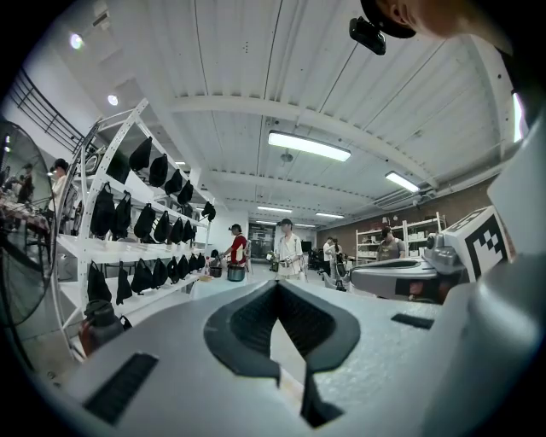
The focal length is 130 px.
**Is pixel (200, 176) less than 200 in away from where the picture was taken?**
yes

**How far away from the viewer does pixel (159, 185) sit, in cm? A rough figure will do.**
81 cm

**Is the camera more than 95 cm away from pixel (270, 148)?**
yes

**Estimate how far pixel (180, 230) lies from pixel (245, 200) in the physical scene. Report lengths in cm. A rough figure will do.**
379 cm

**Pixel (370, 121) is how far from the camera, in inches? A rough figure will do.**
53 in

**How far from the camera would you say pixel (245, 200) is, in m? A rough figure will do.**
4.91 m

